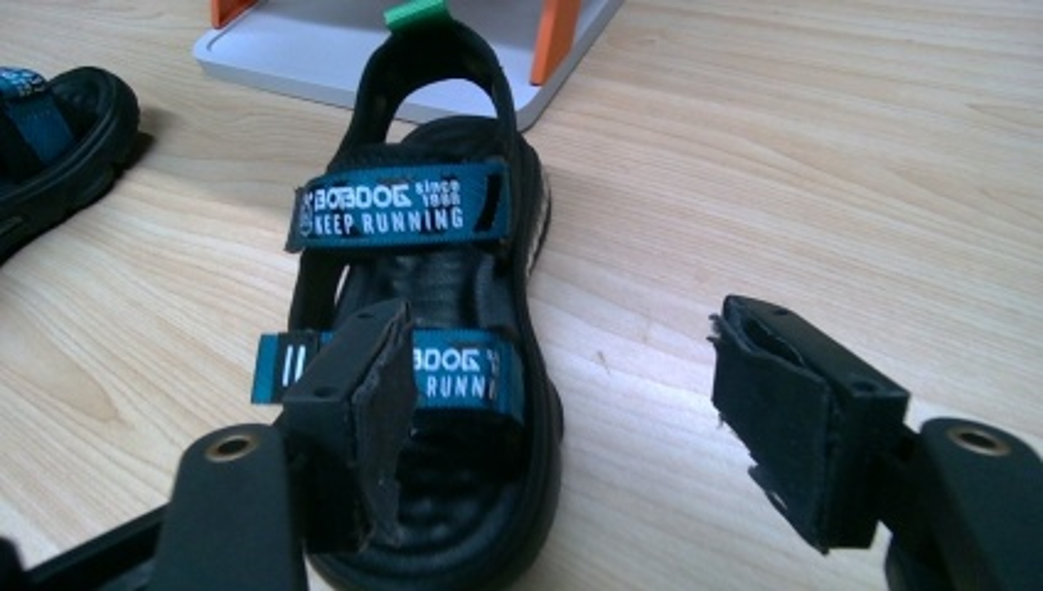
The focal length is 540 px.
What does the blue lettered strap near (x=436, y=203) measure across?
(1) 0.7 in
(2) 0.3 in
1
